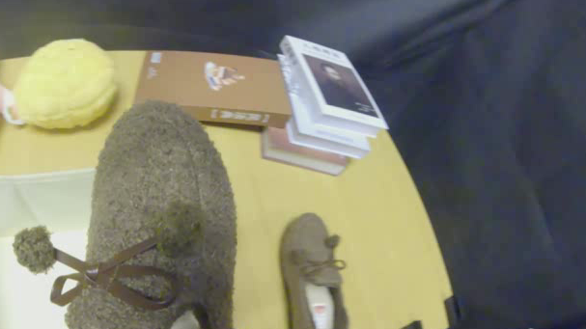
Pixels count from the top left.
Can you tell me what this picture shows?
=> Two brown fuzzy shoes with bows, some books, a fluffy yellow object and part of a white container sit on a light yellow surface with dark fabric around it.
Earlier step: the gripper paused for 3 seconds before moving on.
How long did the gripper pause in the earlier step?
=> The gripper paused for 3 seconds.
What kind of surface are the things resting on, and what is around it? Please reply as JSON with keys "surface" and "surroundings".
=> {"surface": "light yellow tabletop", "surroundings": "dark fabric"}
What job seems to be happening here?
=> It looks like shoes are being moved or arranged, possibly with the white container, though one still photo can't confirm it.
Distance of the brown flat box located at column 212, row 88 from the lens (millimeters)? Answer in a sentence.
=> The camera is 528 mm from the brown flat box located at column 212, row 88.
Is the yellow knitted ball located at column 67, row 83 at less than 200 mm from the camera? (Y/N)
=> N
